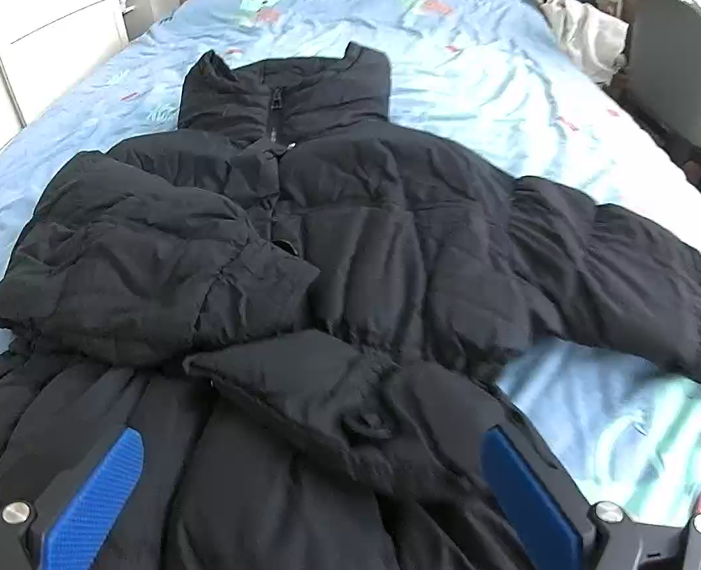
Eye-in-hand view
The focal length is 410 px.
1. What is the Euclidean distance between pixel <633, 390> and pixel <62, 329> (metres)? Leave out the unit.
0.463
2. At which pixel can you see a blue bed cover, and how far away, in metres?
<483, 82>, 0.709 m
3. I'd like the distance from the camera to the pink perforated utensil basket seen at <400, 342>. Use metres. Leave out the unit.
pink perforated utensil basket not found
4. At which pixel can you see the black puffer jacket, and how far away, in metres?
<385, 233>, 0.338 m
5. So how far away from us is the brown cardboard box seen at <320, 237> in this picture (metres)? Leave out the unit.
not in view
